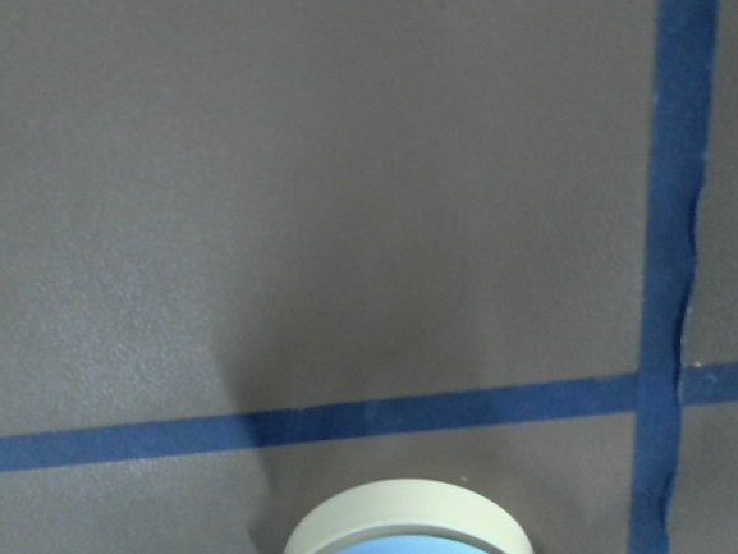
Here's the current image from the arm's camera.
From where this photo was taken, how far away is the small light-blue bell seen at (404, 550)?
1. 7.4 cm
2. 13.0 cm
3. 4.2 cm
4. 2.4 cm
2

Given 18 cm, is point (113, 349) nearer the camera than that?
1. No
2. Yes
2

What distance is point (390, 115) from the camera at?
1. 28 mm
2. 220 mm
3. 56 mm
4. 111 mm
4

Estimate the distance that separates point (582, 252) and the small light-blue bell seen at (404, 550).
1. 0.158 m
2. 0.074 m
2

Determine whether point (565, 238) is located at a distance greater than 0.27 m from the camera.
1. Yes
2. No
2

